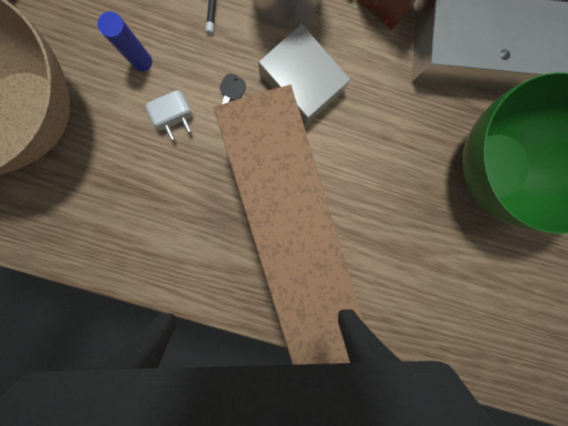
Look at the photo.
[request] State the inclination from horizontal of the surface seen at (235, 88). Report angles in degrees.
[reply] approx. 0 deg
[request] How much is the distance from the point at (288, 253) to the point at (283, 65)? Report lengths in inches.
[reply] approx. 7.5 inches
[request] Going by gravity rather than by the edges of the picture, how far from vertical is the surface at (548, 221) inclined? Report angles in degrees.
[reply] approx. 22 deg
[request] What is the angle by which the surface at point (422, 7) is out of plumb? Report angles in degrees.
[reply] approx. 0 deg
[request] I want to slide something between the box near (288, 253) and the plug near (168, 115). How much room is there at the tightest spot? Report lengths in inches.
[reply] approx. 1.5 inches
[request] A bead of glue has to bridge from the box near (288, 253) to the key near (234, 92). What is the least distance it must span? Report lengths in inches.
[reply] approx. 0.9 inches
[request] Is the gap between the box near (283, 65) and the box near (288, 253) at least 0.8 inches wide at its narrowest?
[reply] no
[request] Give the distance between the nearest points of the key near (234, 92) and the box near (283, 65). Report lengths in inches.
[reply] approx. 0.7 inches
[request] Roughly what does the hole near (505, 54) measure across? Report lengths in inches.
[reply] approx. 0.4 inches
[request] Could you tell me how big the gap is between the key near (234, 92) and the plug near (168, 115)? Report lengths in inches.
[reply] approx. 1.0 inches
